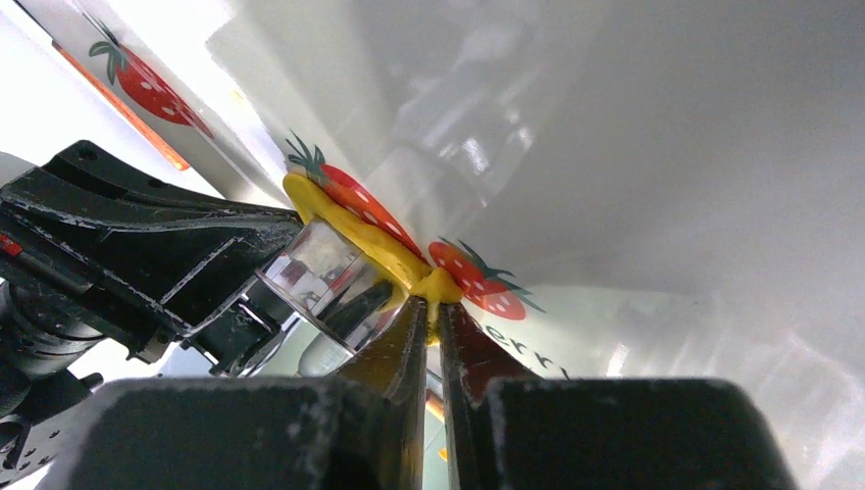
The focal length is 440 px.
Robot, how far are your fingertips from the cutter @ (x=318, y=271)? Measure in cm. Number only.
4.2

